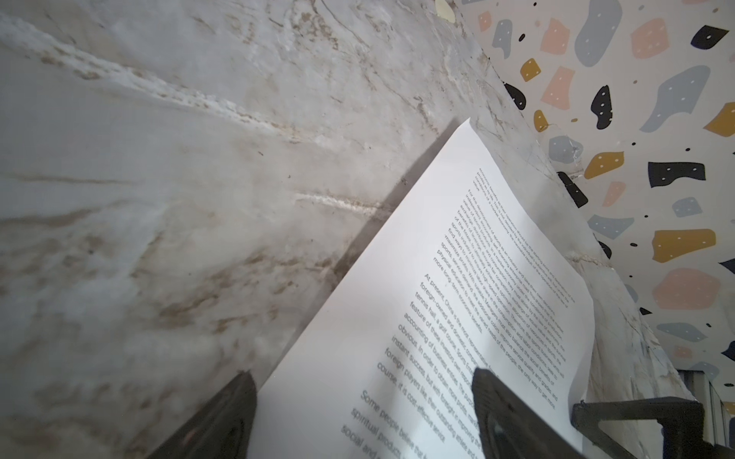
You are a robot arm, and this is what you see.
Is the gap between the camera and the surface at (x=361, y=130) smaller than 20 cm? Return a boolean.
true
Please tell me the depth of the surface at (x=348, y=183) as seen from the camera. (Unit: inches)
about 6 in
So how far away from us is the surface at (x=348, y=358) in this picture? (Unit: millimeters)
about 120 mm
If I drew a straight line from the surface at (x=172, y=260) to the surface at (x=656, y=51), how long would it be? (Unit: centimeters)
about 45 cm
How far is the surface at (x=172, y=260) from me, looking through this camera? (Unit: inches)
about 4 in
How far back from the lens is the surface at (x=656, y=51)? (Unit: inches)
about 10 in
